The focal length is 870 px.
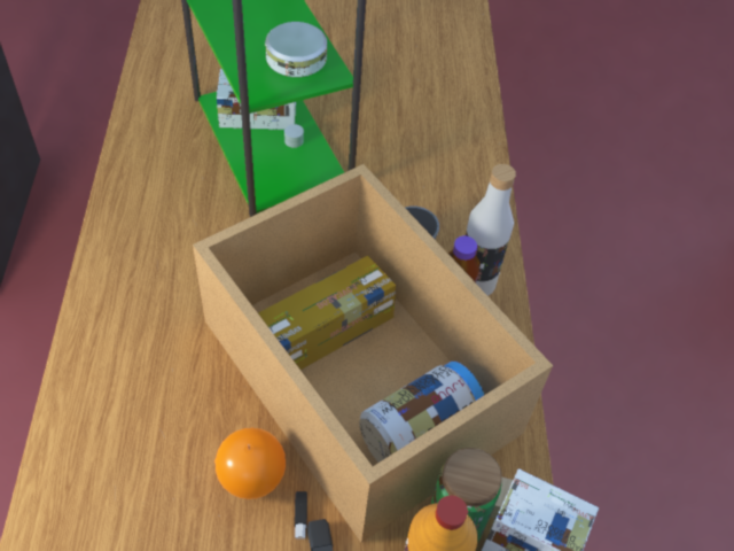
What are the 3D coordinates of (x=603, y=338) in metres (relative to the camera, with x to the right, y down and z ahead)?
(0.591, 0.156, 2.177)

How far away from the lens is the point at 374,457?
1.100 metres

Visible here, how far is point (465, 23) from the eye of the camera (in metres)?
1.657

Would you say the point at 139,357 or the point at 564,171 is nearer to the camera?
the point at 139,357

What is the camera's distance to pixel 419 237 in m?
1.112

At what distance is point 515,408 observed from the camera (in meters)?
1.037

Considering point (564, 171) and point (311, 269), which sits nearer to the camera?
point (311, 269)

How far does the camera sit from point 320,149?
142.3 centimetres

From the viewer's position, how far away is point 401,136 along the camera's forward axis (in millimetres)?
1464

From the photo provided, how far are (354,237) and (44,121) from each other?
1.598 meters

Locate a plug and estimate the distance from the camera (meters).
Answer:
(301, 513), 1.048 meters

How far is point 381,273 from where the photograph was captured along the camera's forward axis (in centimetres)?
119.0

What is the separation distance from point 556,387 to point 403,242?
1057 millimetres

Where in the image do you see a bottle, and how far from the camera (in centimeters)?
[492,226], 115.1 centimeters

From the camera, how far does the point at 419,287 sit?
117.7cm

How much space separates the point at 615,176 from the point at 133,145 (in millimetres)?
1555

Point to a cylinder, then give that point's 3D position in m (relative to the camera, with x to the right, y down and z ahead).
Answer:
[294, 136], at (-0.117, -0.225, 1.408)

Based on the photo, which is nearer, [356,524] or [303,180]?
[356,524]

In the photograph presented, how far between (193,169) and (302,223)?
0.309 meters

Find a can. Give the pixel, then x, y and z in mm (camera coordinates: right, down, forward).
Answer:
(296,49), at (-97, -310, 1199)

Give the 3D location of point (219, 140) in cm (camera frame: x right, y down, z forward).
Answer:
(-24.0, -22.0, 142.3)
